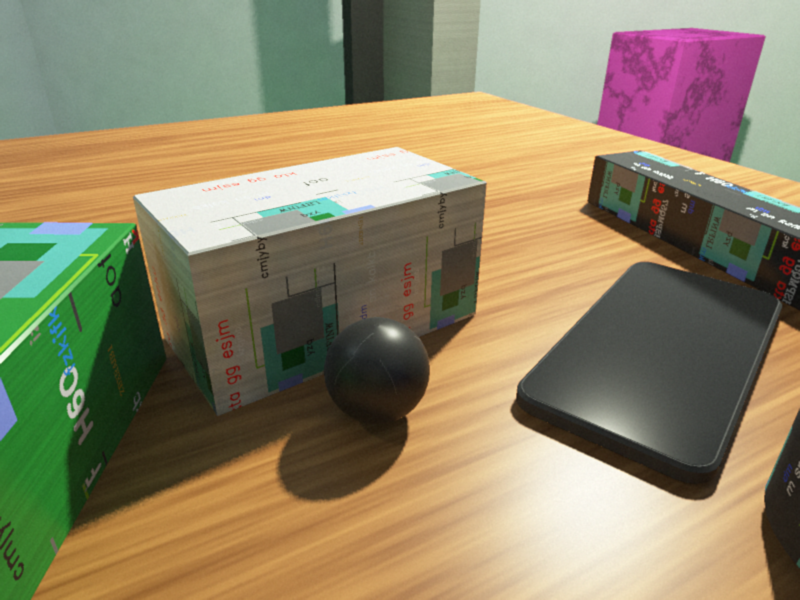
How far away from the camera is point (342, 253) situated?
0.761 feet

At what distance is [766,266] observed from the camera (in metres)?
0.316

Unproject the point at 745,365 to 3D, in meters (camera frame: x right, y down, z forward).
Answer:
(0.145, 0.027, 0.248)

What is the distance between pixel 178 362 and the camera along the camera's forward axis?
260 millimetres

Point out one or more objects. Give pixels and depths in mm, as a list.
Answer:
- ball [377, 370]: 203 mm

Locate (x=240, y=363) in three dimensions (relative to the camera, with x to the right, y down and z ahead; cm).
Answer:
(-6.1, 2.4, 22.5)

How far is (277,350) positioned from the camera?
0.232 meters

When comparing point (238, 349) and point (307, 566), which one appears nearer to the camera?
point (307, 566)

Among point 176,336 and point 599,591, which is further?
point 176,336

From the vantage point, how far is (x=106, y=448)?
205 mm

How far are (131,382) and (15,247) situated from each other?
62mm

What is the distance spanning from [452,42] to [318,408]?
1.432m

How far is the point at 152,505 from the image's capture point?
191 millimetres

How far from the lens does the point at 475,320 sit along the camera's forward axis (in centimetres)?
29.3

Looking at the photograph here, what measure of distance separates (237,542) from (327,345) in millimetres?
89

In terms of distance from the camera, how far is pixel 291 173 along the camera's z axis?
26.9 centimetres

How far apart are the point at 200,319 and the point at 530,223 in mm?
260
